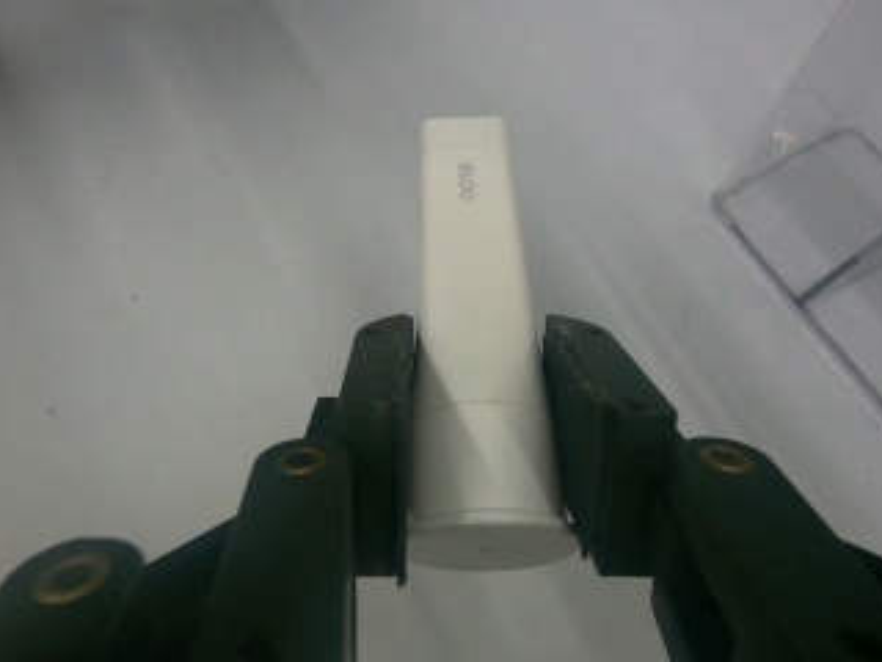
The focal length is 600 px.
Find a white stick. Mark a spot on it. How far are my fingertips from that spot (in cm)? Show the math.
Where the fingertips would meet: at (470, 365), depth ≈ 11.2 cm
White stick: at (469, 235), depth ≈ 9.3 cm
Forward = object depth - fingertip depth = 9.3 - 11.2 = -1.9 cm
Right of the fingertips ≈ -0.2 cm
Down from the fingertips ≈ -2.1 cm
Distance = √(forward² + right² + down²) = √((-1.9)² + (-0.2)² + (-2.1)²) = 2.8 cm
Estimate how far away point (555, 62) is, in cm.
21.3
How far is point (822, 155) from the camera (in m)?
0.190
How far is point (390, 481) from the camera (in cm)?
7.0
